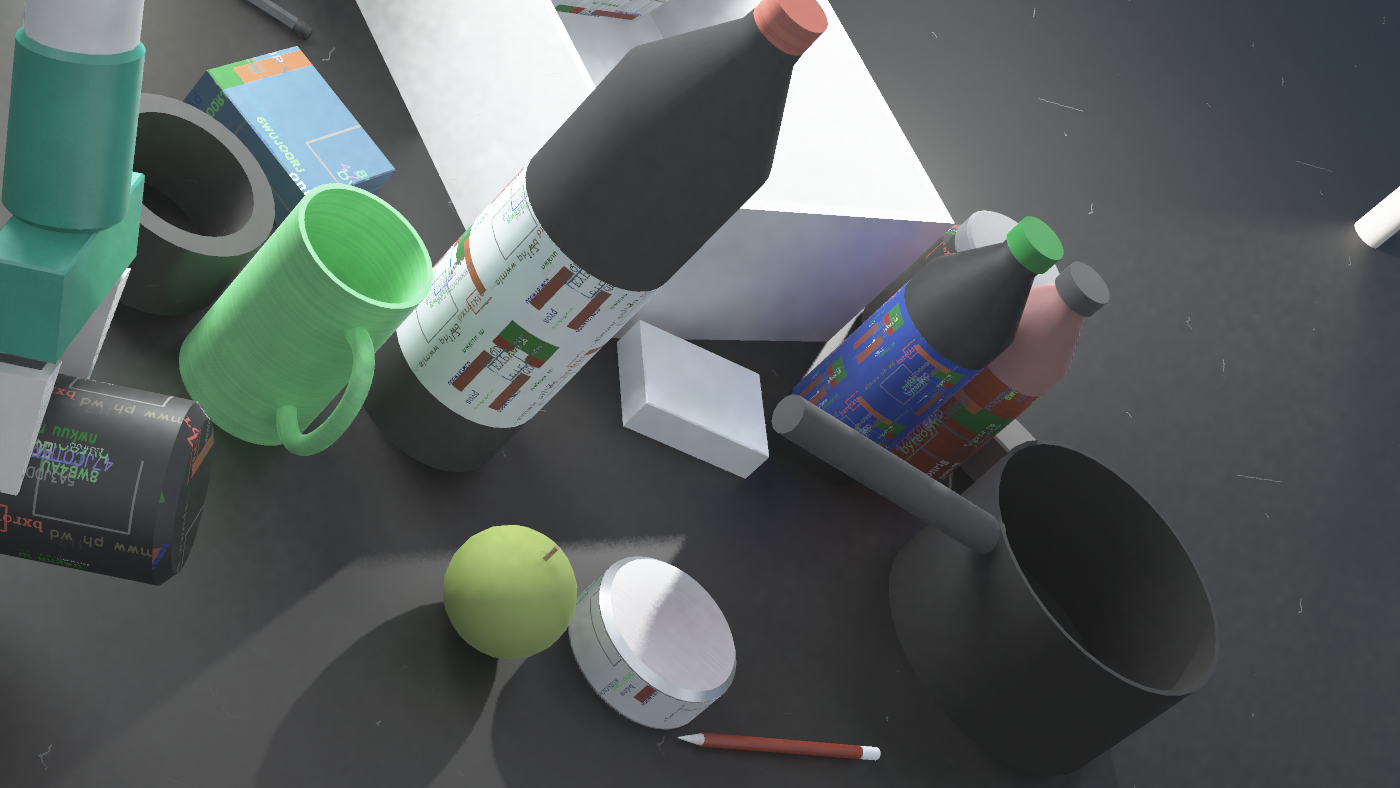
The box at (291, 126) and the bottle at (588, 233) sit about 0.8 ft from each other.
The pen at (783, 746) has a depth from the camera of 4.5 ft.
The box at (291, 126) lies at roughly 4.5 ft from the camera.
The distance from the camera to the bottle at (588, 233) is 4.0 ft.
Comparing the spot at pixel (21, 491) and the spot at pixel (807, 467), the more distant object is the spot at pixel (807, 467).
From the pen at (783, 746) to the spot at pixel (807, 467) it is 0.7 ft.
